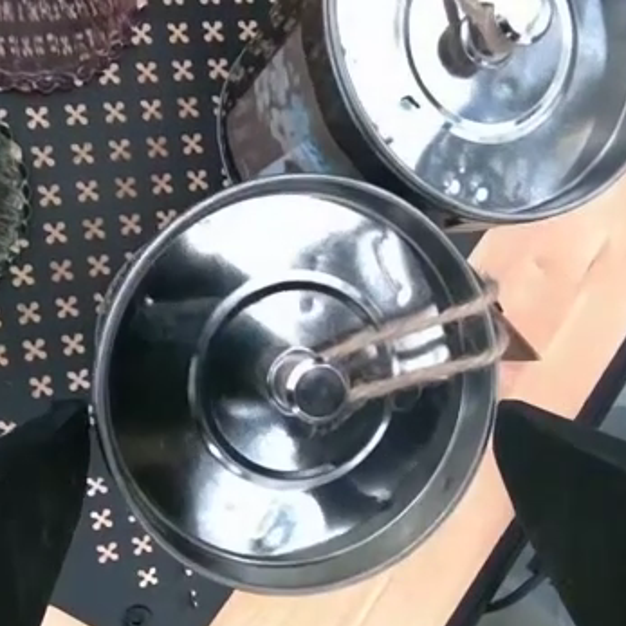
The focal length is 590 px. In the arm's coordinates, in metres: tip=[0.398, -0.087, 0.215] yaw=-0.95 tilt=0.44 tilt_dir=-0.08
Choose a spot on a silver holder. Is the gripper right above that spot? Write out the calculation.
Silver holder: at (293, 383)
Going straight down, the gripper lands at: (293, 428)
Gap right in the image: about -0.001 m
Gap up in the image: about 0.008 m
Image right, in the arm's axes = (cos(yaw), sin(yaw)) = (cos(-0.95), sin(-0.95)) = (0.582, -0.813)
Image up, in the arm's axes = (-sin(yaw), cos(yaw)) = (0.813, 0.582)
Move = gap right * image right + gap up * image up = -0.001 * (0.582, -0.813) + 0.008 * (0.813, 0.582) = (0.006, 0.005) m
Target = tip + move = (0.398, -0.087) + (0.006, 0.005) = (0.404, -0.082) m
Distance to move = sqrt(0.006^2 + 0.005^2) = 0.008 m
Lined up (within 0.02 m)? 0.008 < 0.02, so yes
